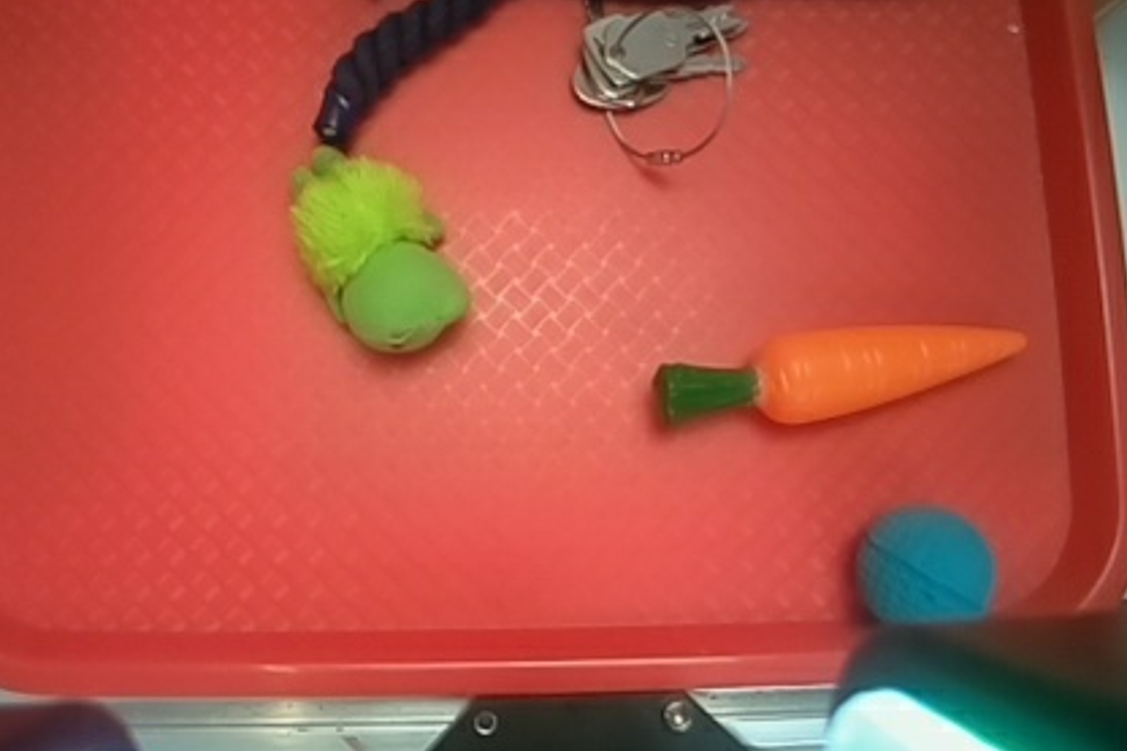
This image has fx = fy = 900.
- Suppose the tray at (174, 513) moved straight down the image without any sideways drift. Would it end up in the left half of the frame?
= yes
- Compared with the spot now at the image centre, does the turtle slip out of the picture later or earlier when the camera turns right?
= earlier
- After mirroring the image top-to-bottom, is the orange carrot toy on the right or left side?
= right
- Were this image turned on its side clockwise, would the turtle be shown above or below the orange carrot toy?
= above
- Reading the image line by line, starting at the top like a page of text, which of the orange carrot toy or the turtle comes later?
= the orange carrot toy
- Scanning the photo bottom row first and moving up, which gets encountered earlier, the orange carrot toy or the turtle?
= the orange carrot toy
